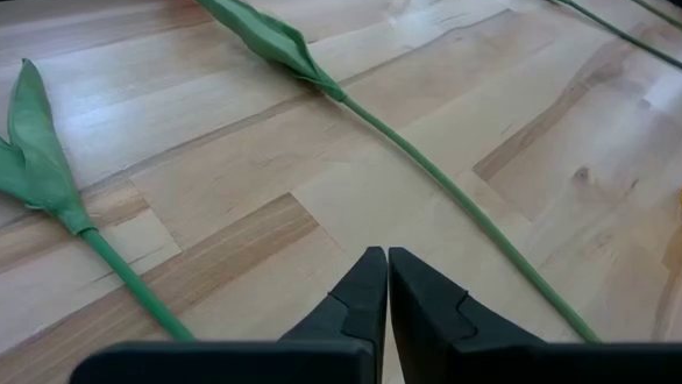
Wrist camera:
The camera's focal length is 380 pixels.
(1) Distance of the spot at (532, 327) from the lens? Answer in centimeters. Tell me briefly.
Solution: Somewhere near 15.9 centimeters.
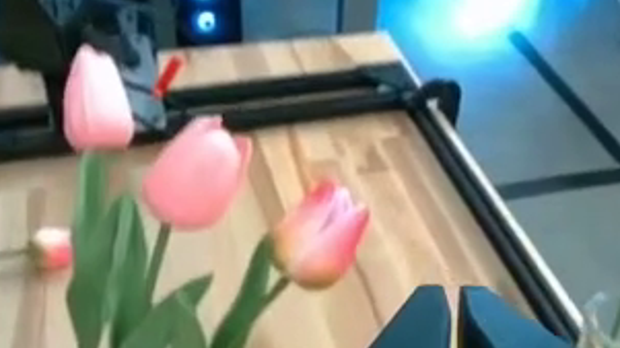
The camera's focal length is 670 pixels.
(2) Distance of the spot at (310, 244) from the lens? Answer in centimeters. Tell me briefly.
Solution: Somewhere near 27.5 centimeters.
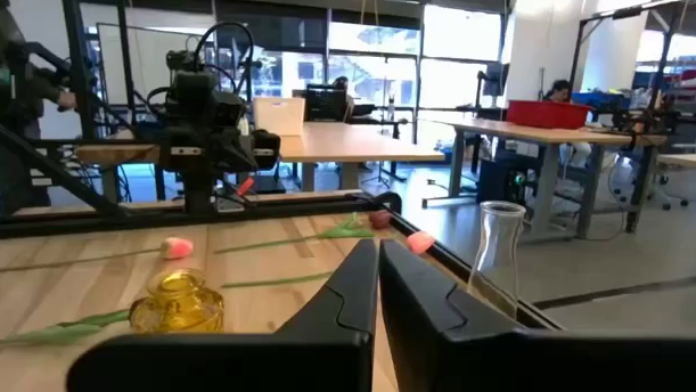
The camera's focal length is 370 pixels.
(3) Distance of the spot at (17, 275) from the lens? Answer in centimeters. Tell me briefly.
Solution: Somewhere near 51.5 centimeters.
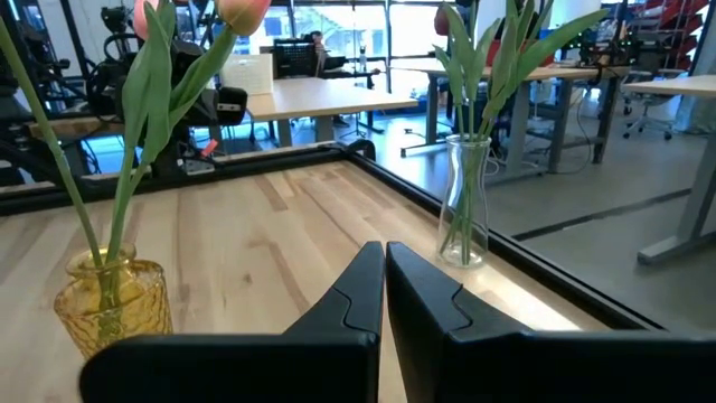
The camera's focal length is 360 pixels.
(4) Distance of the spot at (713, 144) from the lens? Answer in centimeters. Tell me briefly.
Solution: Somewhere near 175.5 centimeters.
